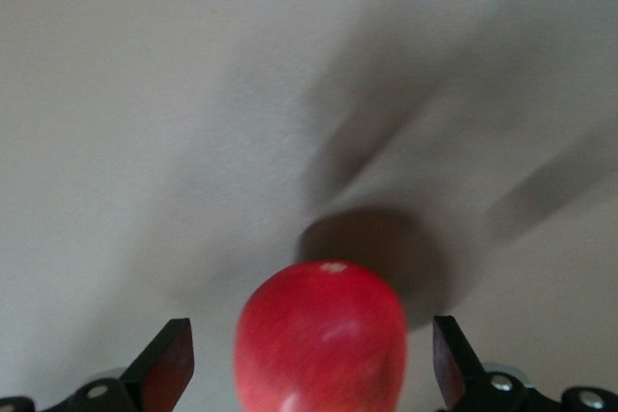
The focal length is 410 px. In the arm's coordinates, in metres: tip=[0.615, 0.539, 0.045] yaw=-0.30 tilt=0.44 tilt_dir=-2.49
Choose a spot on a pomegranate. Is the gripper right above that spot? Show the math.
Pomegranate: at (322, 344)
Where the gripper would land: (313, 323)
Error right in the picture: about 0.012 m
Error up in the picture: about 0.019 m, after correcting for the viewing angle (in raw pixels, the point is below the landing spot)
Picture right, in the arm's axes = (cos(yaw), sin(yaw)) = (cos(-0.30), sin(-0.30)) = (0.955, -0.296)
Picture up, in the arm's axes = (-sin(yaw), cos(yaw)) = (0.296, 0.955)
Move = error right * picture right + error up * picture up = 0.012 * (0.955, -0.296) + 0.019 * (0.296, 0.955) = (0.017, 0.015) m
Goal = tip + move = (0.615, 0.539) + (0.017, 0.015) = (0.632, 0.554) m
Distance to move = sqrt(0.017^2 + 0.015^2) = 0.023 m
Lined up (within 0.02 m)? 0.023 >= 0.02, so no
